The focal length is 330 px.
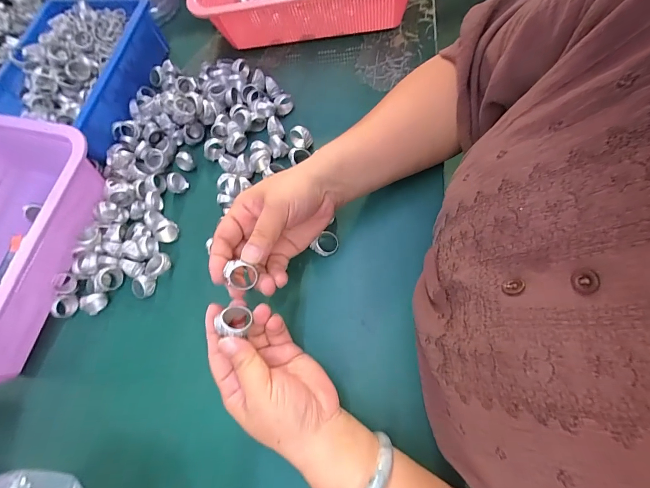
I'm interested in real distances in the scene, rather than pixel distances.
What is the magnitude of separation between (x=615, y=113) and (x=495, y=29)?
0.159 meters

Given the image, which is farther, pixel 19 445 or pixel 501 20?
pixel 19 445

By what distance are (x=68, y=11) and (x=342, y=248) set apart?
0.518m

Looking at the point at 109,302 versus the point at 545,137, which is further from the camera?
the point at 109,302

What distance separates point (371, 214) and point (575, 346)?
0.735ft

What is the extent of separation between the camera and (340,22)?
427 millimetres

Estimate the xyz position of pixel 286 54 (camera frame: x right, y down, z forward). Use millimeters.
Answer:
(-55, -269, 464)

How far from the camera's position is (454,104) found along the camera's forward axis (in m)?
0.309

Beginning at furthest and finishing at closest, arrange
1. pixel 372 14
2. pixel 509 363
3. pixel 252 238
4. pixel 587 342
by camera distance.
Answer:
pixel 372 14
pixel 252 238
pixel 509 363
pixel 587 342

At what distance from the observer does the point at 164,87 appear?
0.464 meters

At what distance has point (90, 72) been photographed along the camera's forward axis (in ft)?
1.434

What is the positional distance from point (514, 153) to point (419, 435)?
0.231 m

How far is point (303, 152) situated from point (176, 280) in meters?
0.210

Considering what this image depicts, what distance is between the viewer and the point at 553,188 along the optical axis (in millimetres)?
186

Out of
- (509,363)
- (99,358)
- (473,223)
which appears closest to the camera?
(509,363)

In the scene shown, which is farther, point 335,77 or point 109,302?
point 335,77

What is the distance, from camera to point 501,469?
0.183 meters

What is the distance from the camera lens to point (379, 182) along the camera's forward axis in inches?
12.70

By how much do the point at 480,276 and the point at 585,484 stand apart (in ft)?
0.370

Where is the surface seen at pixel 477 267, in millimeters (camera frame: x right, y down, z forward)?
(104, 16, 223)

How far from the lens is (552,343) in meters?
0.168

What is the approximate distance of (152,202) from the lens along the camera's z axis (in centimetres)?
39.0

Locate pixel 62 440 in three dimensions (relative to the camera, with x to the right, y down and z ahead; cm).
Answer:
(-26.8, 20.0, 33.2)
